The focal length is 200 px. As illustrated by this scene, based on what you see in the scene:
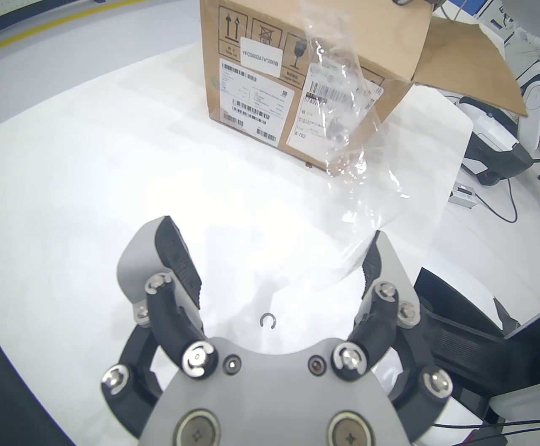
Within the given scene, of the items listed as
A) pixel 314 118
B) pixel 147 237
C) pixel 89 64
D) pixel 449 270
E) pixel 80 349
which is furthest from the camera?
pixel 89 64

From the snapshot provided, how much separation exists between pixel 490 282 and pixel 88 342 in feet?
5.907

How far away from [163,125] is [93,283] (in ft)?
0.780

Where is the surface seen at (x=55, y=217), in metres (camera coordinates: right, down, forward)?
(-0.259, -0.006, 0.221)

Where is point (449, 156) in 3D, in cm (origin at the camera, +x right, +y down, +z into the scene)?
(40.5, -15.5, 44.8)

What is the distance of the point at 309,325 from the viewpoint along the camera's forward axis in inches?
9.47

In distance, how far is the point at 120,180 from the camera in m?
0.256

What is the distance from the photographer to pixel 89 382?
174 mm

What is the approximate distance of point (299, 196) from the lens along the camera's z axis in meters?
0.310

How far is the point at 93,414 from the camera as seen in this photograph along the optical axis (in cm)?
16.4

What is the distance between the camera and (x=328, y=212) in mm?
311

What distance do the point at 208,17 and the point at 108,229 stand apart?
0.266 meters

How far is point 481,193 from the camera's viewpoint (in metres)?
1.478

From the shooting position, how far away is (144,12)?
4.791 feet

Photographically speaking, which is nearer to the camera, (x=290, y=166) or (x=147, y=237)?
(x=147, y=237)

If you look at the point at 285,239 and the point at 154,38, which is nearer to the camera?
the point at 285,239

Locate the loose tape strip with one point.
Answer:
(350, 127)

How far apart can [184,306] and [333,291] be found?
223 mm
